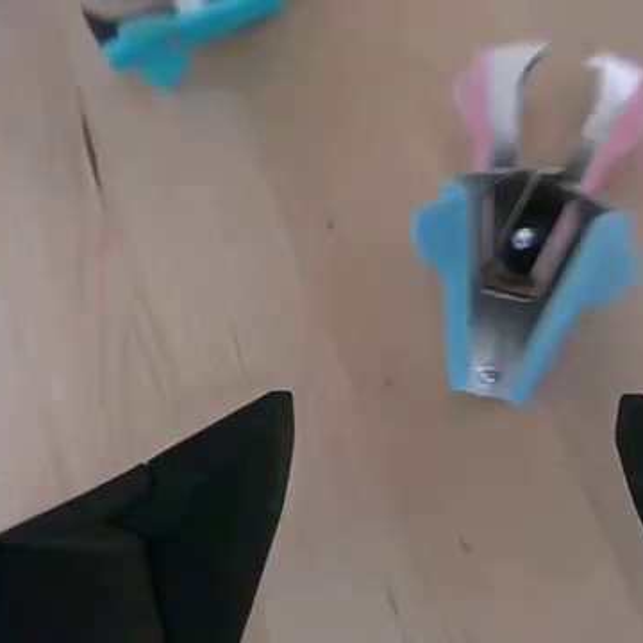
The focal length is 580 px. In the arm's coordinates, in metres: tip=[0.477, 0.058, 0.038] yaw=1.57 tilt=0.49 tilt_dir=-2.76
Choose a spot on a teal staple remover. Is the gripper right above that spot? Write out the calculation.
Teal staple remover: at (526, 242)
Going straight down, the gripper lands at: (479, 406)
Gap right in the image ≈ 0.012 m
Gap up in the image ≈ 0.039 m
Image right, in the arm's axes = (cos(yaw), sin(yaw)) = (cos(1.57), sin(1.57)) = (0.001, 1.000)
Image up, in the arm's axes = (-sin(yaw), cos(yaw)) = (-1.000, 0.001)
Move = gap right * image right + gap up * image up = 0.012 * (0.001, 1.000) + 0.039 * (-1.000, 0.001) = (-0.039, 0.012) m
New position = tip + move = (0.477, 0.058) + (-0.039, 0.012) = (0.438, 0.070) m
Length of the move = sqrt((-0.039)^2 + 0.012^2) = 0.041 m
Lined up (within 0.02 m)? 0.041 >= 0.02, so no
